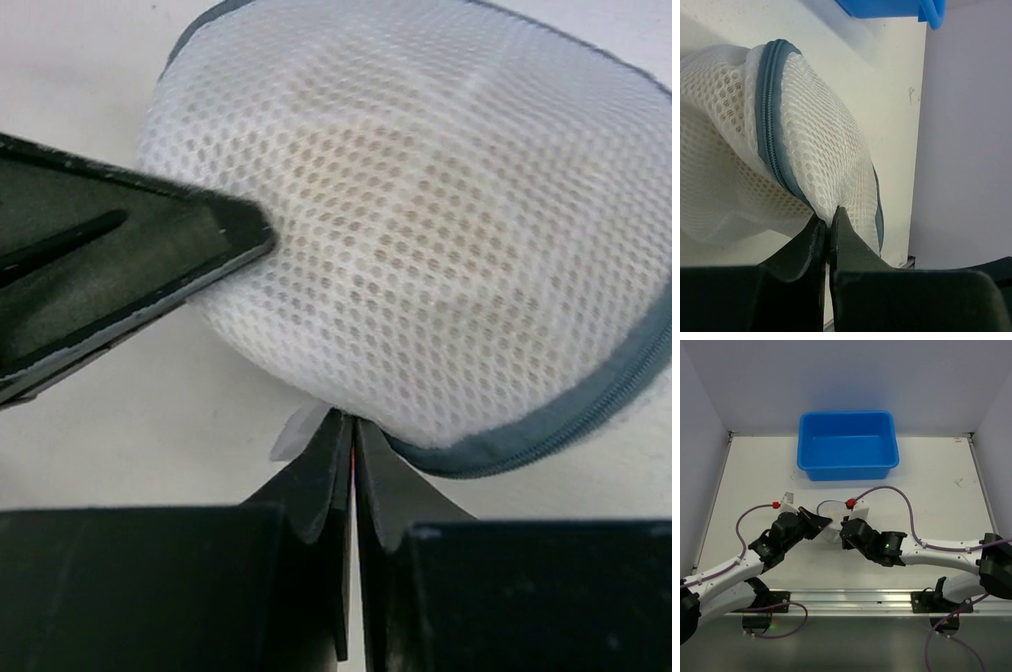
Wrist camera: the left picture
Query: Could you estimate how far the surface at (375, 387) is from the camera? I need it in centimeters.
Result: It's 13.3 cm away.
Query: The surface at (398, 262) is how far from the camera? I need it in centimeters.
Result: The camera is 13.0 cm from the surface at (398, 262).
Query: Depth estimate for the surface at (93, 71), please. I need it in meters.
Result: Roughly 0.346 m from the viewpoint.
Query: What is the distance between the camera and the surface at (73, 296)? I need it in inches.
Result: The camera is 4.9 in from the surface at (73, 296).
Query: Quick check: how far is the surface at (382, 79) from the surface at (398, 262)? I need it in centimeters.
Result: About 5.0 cm, straight-line.
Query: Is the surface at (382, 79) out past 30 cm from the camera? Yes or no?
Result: No
